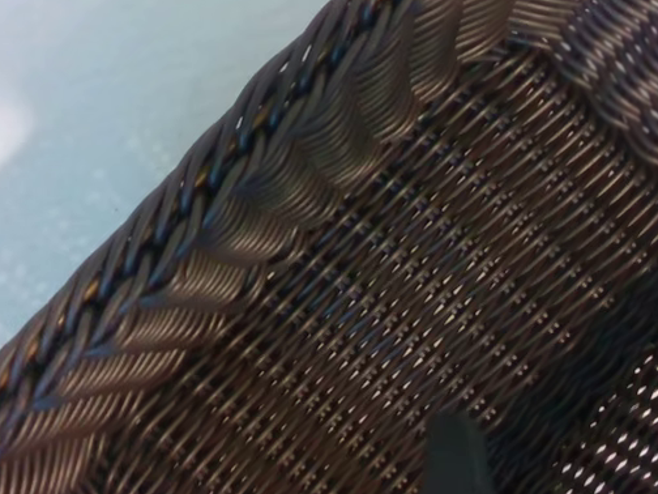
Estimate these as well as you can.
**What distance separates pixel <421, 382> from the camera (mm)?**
Relative to the camera, pixel <421, 382> sits at a depth of 273 mm.

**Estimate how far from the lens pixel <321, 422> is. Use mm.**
By my estimate, pixel <321, 422> is 273 mm from the camera.

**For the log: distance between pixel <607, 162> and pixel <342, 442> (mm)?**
Straight-line distance, pixel <607, 162> to pixel <342, 442>: 154 mm.

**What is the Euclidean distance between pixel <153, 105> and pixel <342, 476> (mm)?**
The distance separating pixel <153, 105> and pixel <342, 476> is roughly 165 mm.

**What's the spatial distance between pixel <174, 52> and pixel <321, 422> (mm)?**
The distance from pixel <174, 52> to pixel <321, 422> is 156 mm.

